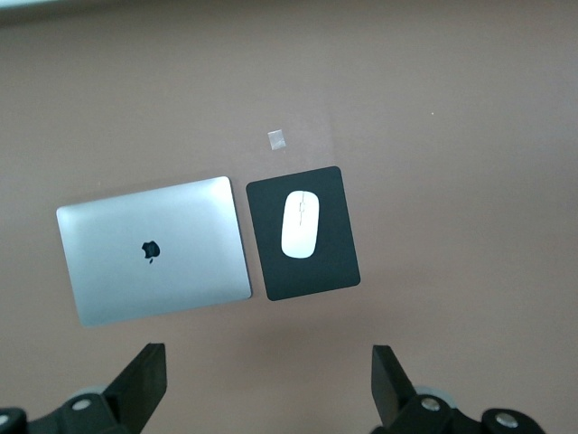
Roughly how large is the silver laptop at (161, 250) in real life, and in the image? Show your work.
Physical span ≈ 30.4 cm
Opposite edges: (68, 268), (239, 236)
Apparent span = √((239 - 68)² + (268 - 236)²) = 174 px
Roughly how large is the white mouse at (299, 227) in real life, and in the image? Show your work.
Physical span ≈ 11.4 cm
Opposite edges: (297, 258), (303, 190)
Apparent span = √((303 - 297)² + (258 - 190)²) = 68 px
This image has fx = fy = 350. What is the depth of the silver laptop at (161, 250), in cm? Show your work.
Depth = focal length × physical span / apparent span = 350 × 30.4 / 174 = 61.1 cm
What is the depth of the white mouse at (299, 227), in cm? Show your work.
Depth = focal length × physical span / apparent span = 350 × 11.4 / 68 = 58.7 cm
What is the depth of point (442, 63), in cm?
57.6
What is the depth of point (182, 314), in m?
0.608
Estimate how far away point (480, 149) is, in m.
0.583
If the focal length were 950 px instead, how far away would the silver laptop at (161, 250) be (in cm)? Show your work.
Depth = focal length × physical span / apparent span = 950 × 30.4 / 174 = 166.0 cm
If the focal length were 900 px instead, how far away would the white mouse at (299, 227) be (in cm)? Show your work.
Depth = focal length × physical span / apparent span = 900 × 11.4 / 68 = 150.9 cm
